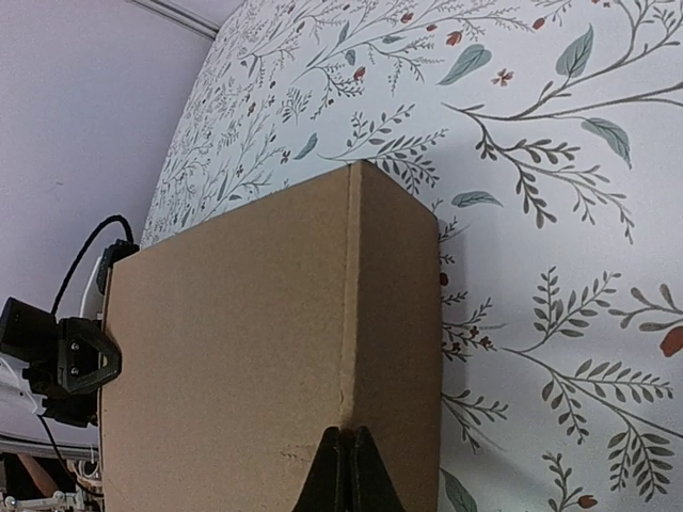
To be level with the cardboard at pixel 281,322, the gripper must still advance 0.04 metres.
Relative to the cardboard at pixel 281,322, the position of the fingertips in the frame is lower.
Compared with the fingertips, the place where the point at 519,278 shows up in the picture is higher.
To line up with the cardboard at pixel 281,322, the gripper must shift left.
